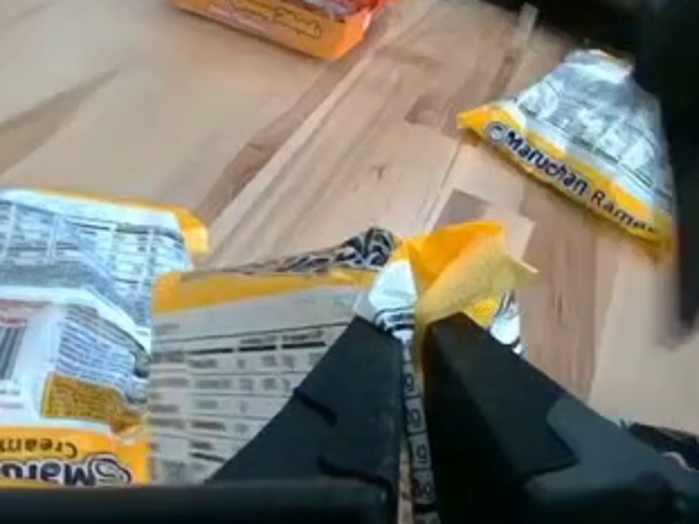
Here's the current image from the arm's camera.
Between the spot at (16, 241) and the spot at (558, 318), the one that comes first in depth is the spot at (16, 241).
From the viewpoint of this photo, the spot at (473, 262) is 11.2 centimeters away.
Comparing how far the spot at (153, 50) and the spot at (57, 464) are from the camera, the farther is the spot at (153, 50).
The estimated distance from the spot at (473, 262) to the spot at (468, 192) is 26.8 centimeters.
